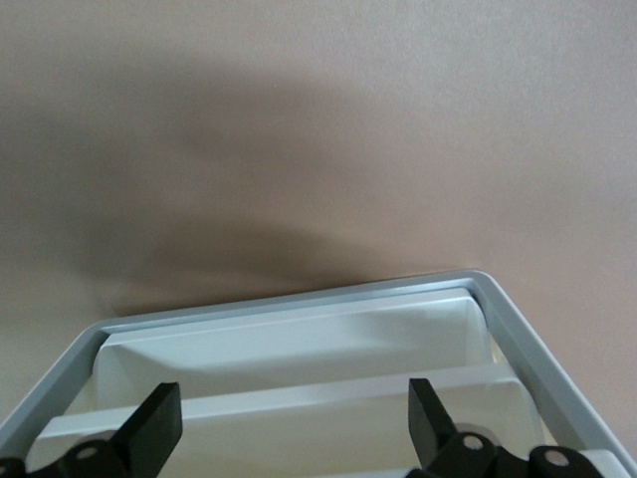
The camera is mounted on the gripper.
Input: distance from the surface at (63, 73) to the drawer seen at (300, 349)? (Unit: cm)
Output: Best guess: 21.3 cm.
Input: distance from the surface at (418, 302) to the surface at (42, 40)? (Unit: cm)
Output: Best guess: 25.6 cm.
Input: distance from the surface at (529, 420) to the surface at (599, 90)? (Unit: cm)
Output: Best guess: 17.7 cm.
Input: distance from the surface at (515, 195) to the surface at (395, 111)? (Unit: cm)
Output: Best guess: 9.2 cm.
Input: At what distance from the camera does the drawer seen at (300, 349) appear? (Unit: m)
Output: Roughly 0.261 m from the viewpoint.
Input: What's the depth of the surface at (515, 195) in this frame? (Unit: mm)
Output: Its depth is about 236 mm.
